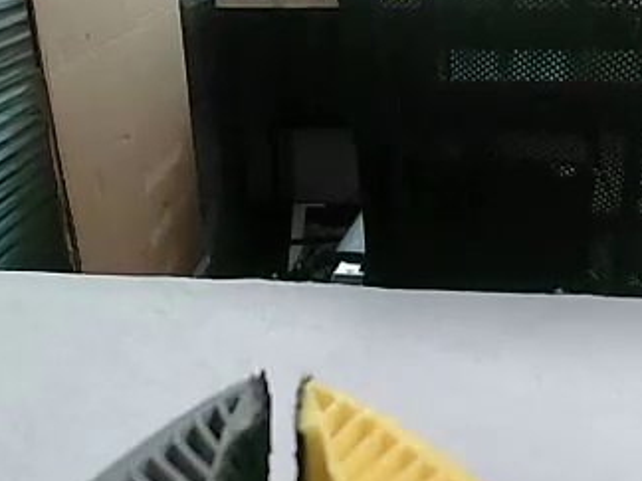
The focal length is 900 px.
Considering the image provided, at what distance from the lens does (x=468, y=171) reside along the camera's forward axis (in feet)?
2.305

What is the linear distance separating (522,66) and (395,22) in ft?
0.327

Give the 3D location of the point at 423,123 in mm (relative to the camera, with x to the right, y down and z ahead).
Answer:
(79, -91, 690)

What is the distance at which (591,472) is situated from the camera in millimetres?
372

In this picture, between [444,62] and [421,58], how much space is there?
1.8 centimetres

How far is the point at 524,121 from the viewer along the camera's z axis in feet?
2.228

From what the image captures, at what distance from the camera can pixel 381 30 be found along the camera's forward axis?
661 millimetres

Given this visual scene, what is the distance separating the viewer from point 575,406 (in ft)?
1.342

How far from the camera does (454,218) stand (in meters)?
0.724

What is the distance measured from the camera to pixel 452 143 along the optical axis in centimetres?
69.4

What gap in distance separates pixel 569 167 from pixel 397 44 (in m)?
0.165

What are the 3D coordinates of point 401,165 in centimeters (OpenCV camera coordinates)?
(6.4, -6.0, 70.7)

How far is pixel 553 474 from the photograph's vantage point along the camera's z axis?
371mm

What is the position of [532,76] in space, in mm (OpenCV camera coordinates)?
(157, -122, 661)

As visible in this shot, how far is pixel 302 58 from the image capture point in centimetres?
164.4

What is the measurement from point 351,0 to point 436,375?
33.1 cm
